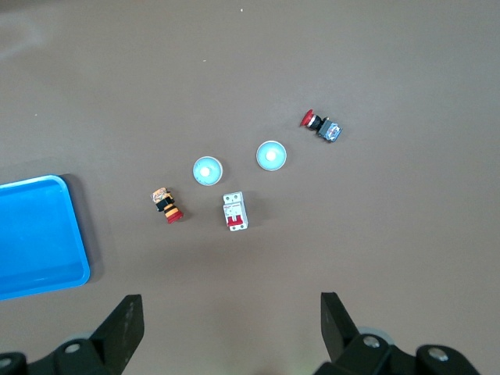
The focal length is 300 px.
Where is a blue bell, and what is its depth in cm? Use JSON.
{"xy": [206, 169], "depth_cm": 63.8}
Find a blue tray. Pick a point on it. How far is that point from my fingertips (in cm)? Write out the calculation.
Where the fingertips would meet: at (231, 298), depth ≈ 16.4 cm
Blue tray: at (38, 234), depth ≈ 71.2 cm
Forward = object depth − fingertip depth = 71.2 − 16.4 = 54.8 cm
Right of the fingertips ≈ -49.5 cm
Down from the fingertips ≈ 5.0 cm
Total distance = √(forward² + right² + down²) = √(54.8² + (-49.5)² + 5.0²) = 74.0 cm
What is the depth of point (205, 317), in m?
0.712
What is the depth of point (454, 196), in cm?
64.0
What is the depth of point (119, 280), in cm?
71.7
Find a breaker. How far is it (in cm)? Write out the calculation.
Pixel: (234, 211)
Edges: (231, 193), (238, 230)
Size in the image = √((238 − 231)² + (230 − 193)²) = 38 px
Real size ≈ 7.8 cm
Distance from the camera = focal length × real size ÷ size in the image = 300 × 7.8 ÷ 38 = 61.6 cm
